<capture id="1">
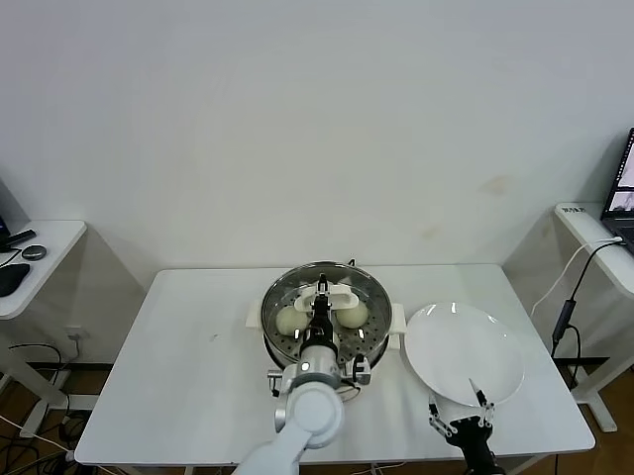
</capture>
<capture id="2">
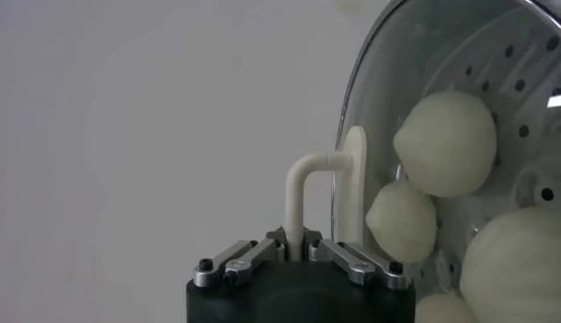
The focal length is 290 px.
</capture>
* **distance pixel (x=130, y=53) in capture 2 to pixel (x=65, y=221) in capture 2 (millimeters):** 317
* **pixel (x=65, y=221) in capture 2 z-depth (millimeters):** 511
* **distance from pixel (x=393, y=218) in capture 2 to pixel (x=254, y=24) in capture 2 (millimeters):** 396
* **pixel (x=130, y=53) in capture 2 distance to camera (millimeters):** 488
